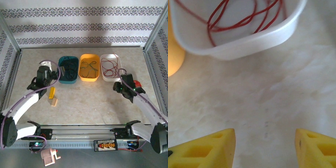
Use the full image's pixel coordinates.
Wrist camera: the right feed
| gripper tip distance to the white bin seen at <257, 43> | 11.0 centimeters. |
